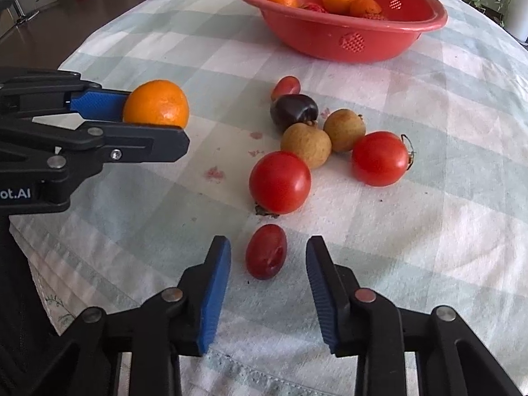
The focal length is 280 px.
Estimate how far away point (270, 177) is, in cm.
13.3
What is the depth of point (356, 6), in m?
0.231
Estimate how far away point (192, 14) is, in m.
0.300
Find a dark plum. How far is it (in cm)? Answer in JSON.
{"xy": [293, 112], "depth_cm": 16.4}
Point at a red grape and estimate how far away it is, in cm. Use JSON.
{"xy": [266, 251], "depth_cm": 12.3}
